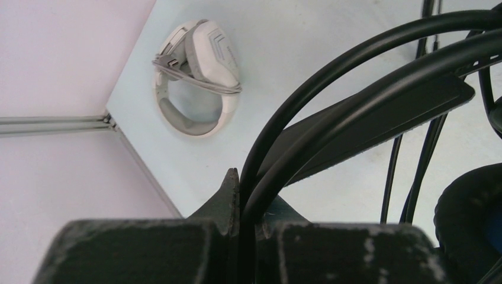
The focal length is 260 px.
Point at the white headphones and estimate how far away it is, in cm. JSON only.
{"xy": [194, 59], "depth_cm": 39.5}
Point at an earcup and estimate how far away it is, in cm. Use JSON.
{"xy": [467, 199], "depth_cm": 16.1}
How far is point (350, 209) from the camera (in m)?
0.401
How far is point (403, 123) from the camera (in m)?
0.097
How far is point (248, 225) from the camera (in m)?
0.081
